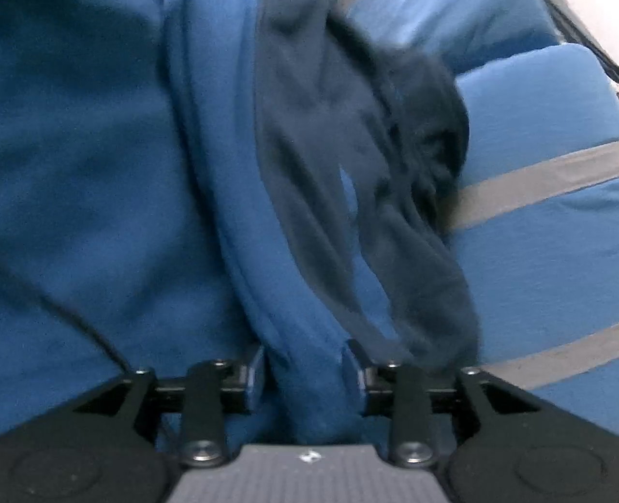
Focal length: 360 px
### Tell me the distance between the camera and the point at (x=543, y=250).
358 millimetres

### How far is the point at (x=111, y=110) from where the picture was taken?
178 millimetres

### Distance of the point at (x=521, y=121) from the lens?
372 millimetres

### the point at (x=131, y=76) vs the point at (x=122, y=413), which is further away
the point at (x=131, y=76)

### Which is closer to where the photo was taken from, the point at (x=468, y=362) or the point at (x=363, y=91)?
the point at (x=468, y=362)

